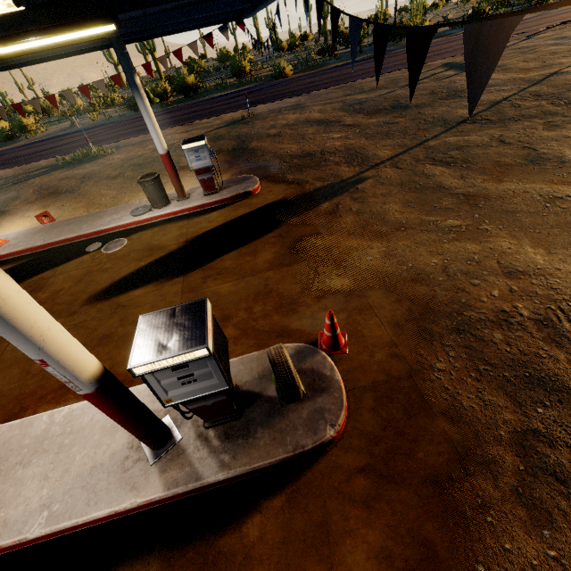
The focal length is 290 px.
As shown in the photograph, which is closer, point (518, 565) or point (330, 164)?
point (518, 565)

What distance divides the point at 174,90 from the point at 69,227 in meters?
22.4

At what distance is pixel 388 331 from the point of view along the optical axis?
4309mm

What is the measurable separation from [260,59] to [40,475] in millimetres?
52241

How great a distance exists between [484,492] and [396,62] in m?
24.1

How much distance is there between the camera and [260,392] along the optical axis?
368cm

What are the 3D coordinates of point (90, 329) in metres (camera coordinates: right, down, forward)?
(-3.70, 0.84, 5.41)

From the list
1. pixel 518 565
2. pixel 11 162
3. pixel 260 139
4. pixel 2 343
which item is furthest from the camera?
pixel 11 162

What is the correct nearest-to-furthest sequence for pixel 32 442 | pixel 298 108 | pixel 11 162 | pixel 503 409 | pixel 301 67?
pixel 503 409, pixel 32 442, pixel 298 108, pixel 11 162, pixel 301 67

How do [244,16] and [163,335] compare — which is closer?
[163,335]

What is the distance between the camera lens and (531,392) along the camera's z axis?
11.0 ft

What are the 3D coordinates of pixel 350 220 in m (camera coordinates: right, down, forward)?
(1.54, -1.54, 6.81)

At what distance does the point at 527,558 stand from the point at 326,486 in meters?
1.73

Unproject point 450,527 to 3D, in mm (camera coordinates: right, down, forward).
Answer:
(1510, 2222, 2619)

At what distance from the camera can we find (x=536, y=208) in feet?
19.2

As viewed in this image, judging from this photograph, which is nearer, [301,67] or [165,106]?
[165,106]

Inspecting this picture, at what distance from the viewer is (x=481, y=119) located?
975 cm

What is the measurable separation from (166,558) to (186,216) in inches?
297

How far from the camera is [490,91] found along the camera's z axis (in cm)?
1159

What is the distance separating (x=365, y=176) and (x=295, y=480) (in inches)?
307

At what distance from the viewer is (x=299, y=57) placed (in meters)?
33.2

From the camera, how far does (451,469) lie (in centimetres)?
295

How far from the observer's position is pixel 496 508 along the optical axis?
268 cm
